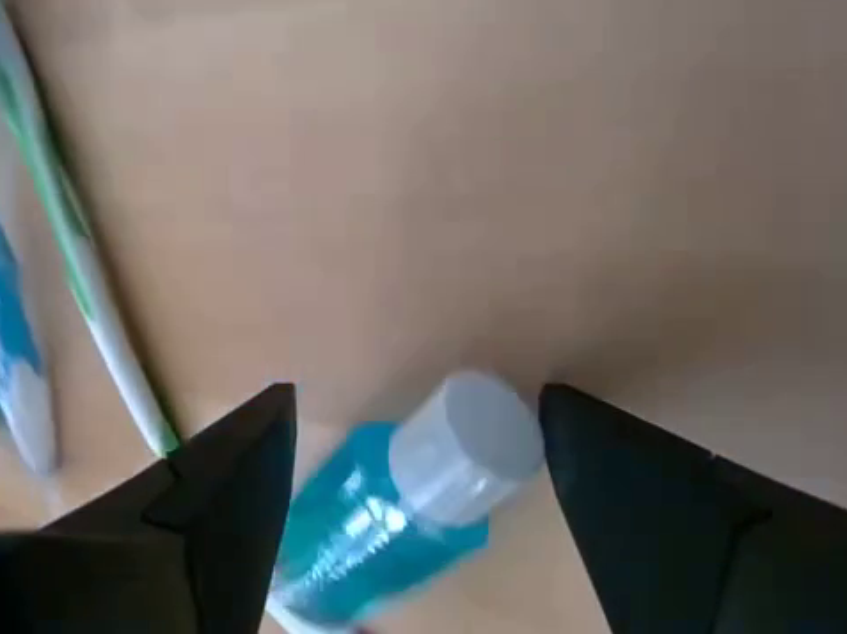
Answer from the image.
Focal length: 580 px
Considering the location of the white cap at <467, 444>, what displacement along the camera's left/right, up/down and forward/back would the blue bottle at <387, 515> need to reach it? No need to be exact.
Right: 13 millimetres, up: 16 millimetres, back: 13 millimetres
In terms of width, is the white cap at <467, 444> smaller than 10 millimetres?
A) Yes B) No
B) No
